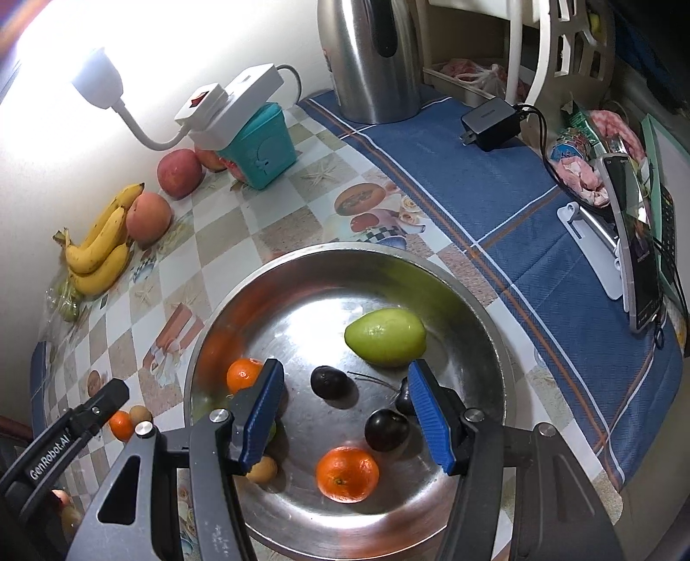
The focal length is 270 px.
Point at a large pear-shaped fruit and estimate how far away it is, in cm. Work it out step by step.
Position in the image: (386, 336)
Opposite edges: (344, 338), (426, 338)
Apparent size = 426 - 344 = 82 px
Actual size ~ 5.4 cm
Depth = focal length * actual size / apparent size = 270 * 5.4 / 82 = 17.8 cm
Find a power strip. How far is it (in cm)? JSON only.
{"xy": [234, 107], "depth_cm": 19.0}
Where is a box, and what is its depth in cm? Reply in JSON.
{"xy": [262, 150], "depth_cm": 25.2}
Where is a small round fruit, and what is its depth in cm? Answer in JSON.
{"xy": [262, 468], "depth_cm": 15.5}
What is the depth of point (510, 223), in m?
0.210
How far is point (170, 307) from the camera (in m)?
0.252
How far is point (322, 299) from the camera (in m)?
0.215
